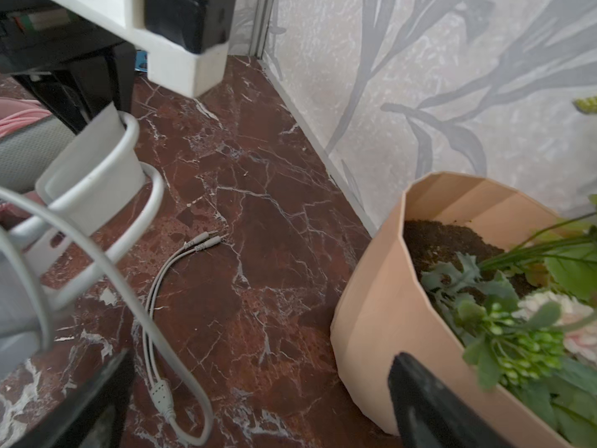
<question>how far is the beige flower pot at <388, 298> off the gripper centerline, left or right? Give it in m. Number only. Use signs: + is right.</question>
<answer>0.095</answer>
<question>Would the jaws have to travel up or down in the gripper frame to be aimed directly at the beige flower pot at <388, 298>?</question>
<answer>down</answer>
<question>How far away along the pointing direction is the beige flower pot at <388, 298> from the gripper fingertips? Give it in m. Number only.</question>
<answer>0.088</answer>
